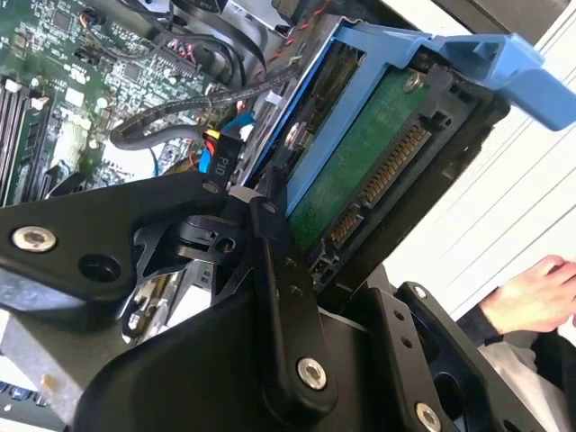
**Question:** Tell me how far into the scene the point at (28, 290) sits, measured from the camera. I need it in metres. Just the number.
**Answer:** 0.060

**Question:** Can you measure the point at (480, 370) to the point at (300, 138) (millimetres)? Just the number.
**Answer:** 108

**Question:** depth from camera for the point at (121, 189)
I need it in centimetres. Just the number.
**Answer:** 8.9

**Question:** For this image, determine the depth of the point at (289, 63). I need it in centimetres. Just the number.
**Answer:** 20.3

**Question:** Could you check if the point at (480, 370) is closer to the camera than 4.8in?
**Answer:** yes

